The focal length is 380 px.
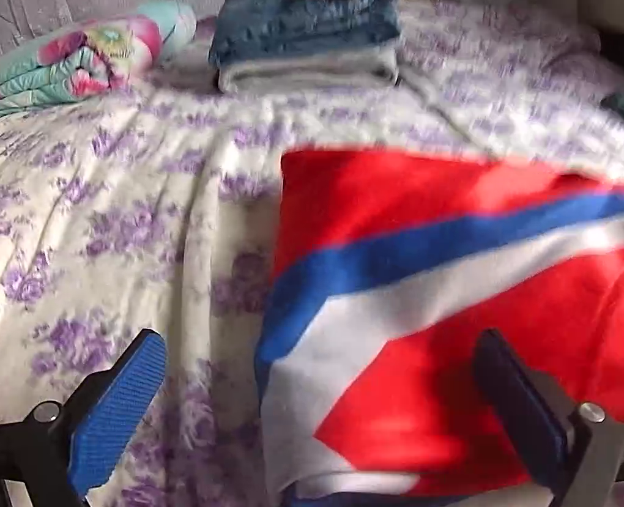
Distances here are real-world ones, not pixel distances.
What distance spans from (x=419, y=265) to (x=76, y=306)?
17.0 centimetres

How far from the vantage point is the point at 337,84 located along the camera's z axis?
0.449 meters

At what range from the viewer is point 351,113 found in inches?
14.47

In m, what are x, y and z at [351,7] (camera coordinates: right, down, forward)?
(0.047, -0.294, 0.380)

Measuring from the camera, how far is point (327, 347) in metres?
0.118

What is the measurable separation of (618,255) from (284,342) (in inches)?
5.52

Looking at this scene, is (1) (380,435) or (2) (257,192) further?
(2) (257,192)

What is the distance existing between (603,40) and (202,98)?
92.6 cm

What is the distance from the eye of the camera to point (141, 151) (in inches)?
12.63

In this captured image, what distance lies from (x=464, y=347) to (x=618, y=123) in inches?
22.82

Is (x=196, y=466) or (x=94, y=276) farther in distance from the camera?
(x=94, y=276)

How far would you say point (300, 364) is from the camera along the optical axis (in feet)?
0.373

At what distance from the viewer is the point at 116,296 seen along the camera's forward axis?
178 mm

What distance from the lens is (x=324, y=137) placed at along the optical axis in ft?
1.061

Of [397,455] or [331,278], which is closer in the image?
[397,455]

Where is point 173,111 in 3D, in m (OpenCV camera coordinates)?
(-0.165, -0.166, 0.401)

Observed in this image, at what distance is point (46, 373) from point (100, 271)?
2.87 inches

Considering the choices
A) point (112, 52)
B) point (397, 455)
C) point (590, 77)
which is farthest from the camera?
point (590, 77)

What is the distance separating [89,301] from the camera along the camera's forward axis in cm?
17.4

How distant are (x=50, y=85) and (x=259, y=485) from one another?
618mm

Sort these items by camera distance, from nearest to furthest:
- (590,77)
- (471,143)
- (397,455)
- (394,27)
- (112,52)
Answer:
1. (397,455)
2. (471,143)
3. (394,27)
4. (112,52)
5. (590,77)

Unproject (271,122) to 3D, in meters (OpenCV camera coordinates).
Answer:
(-0.042, -0.133, 0.365)

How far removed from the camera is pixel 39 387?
130mm
